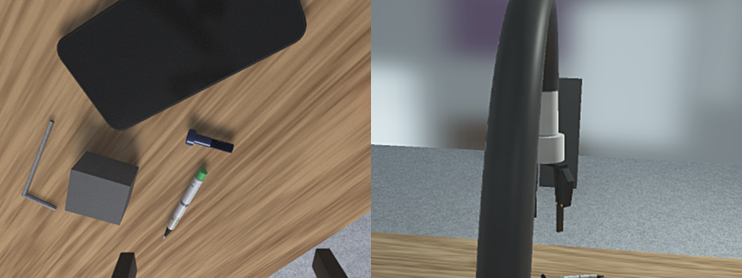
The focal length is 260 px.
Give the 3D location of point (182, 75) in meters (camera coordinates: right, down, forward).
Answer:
(-0.002, -0.043, 0.178)

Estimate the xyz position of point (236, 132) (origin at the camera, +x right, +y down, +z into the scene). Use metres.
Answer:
(0.040, -0.005, 0.202)

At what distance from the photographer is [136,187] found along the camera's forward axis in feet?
0.77

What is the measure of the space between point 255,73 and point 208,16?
0.05 meters

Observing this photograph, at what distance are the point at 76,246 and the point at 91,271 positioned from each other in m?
0.04

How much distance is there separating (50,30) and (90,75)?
3.9cm

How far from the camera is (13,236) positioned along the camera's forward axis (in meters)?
0.27

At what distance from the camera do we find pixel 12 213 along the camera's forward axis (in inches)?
10.16

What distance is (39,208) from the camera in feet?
0.83

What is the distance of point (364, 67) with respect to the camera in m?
0.17

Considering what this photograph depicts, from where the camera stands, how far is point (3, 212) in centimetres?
25.8

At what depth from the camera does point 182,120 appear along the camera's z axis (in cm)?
20.1

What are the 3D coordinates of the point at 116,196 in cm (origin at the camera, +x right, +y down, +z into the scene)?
(-5.2, 4.4, 20.4)

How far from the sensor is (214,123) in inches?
7.88

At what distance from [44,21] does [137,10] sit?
6.5cm

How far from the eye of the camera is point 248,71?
0.18 metres
